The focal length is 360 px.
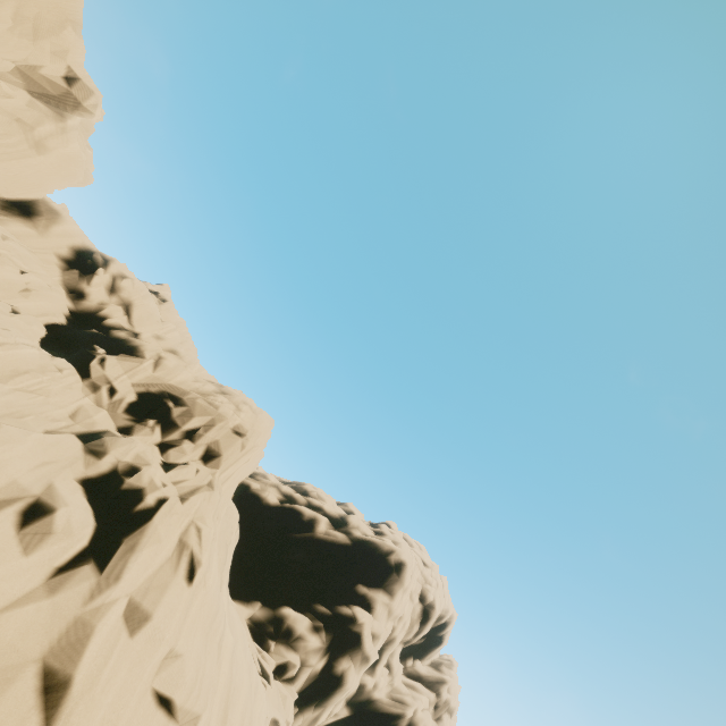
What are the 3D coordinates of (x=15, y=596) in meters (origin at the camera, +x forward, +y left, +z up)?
(7.66, 7.34, -4.92)

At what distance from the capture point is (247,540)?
26219 mm

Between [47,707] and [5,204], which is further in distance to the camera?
[5,204]

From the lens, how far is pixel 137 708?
806 cm

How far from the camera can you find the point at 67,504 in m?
9.95

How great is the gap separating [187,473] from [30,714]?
8.97 metres

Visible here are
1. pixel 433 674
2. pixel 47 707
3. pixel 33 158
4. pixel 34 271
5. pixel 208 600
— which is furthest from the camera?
pixel 433 674

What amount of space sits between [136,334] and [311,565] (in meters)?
20.1

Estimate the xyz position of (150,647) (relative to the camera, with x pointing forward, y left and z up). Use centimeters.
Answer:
(877, 514, -686)

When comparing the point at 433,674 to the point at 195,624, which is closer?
the point at 195,624

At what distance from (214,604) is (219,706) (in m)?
2.52

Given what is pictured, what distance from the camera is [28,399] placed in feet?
42.5

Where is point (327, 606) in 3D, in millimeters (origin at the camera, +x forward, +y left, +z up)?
(25172, 2478, -16873)

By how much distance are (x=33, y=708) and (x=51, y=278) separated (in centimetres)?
2317

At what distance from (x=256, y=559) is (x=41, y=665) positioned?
19.9 metres

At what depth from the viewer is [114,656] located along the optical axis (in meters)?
7.96

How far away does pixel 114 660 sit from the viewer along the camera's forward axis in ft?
26.0

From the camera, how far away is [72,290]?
2345 centimetres

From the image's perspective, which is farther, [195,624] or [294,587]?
[294,587]

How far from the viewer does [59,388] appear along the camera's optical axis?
14930 mm

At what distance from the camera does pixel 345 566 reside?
2731 cm

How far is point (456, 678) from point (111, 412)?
3896 cm

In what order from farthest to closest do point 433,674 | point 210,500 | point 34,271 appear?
1. point 433,674
2. point 34,271
3. point 210,500
